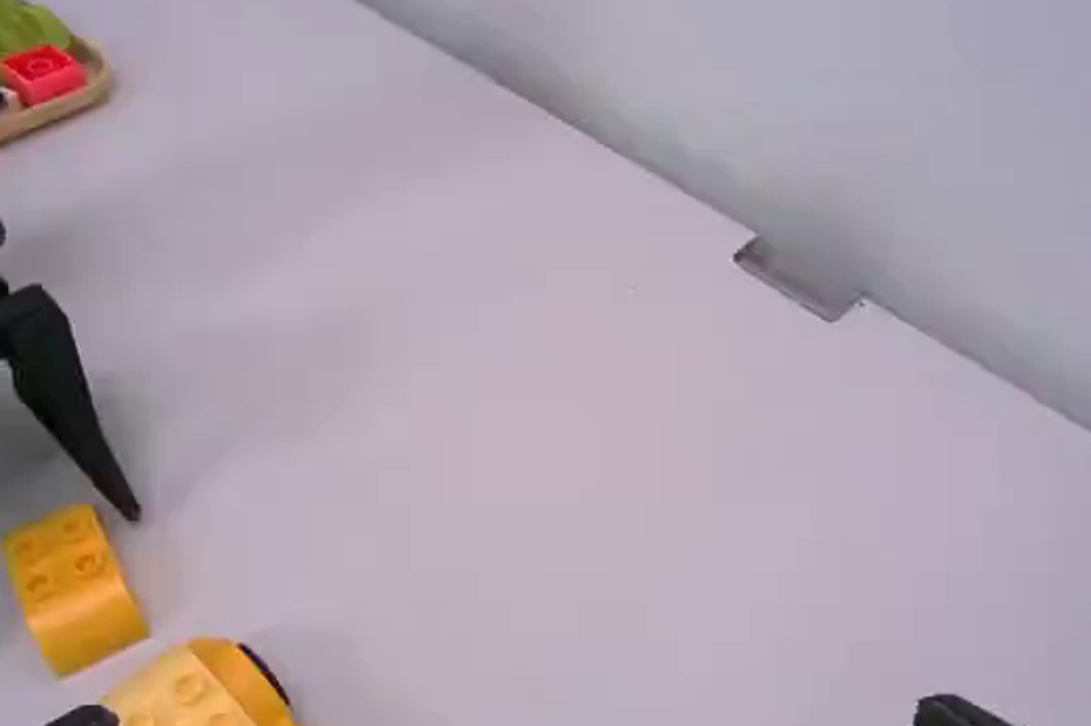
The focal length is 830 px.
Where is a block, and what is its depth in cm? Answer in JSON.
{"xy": [80, 609], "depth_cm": 27.1}
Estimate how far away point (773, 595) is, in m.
0.316
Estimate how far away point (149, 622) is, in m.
0.291
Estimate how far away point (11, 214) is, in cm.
41.5
